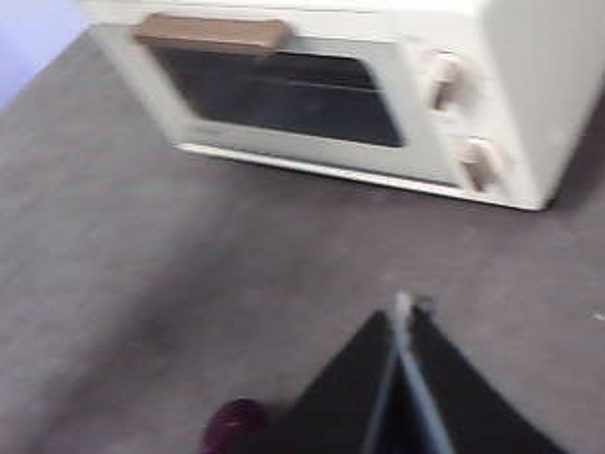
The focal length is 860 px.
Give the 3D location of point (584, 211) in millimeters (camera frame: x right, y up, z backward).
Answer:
(202, 10, -603)

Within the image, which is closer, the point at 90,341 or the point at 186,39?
the point at 186,39

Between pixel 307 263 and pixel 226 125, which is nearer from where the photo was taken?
pixel 307 263

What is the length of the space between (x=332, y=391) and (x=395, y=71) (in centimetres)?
46.4

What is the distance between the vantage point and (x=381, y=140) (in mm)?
621

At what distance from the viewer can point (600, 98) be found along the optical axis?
66.6 centimetres

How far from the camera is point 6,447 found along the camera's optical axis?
0.682 meters

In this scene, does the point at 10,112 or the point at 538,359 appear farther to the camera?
the point at 10,112

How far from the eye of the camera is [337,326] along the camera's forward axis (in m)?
0.627

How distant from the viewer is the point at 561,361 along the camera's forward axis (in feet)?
1.762

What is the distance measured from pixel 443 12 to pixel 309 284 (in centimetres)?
25.9

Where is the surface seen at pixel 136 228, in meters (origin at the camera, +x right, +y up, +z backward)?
(-0.145, -0.001, -0.790)

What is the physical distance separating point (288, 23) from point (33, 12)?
3.487 ft

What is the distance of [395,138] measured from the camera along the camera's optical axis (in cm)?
61.1

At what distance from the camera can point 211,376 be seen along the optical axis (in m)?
0.646

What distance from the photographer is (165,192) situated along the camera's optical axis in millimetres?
808

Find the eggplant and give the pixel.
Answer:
(232,431)

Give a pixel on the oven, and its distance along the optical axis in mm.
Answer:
(370,25), 524 mm

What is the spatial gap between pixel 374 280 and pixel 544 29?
22.2cm
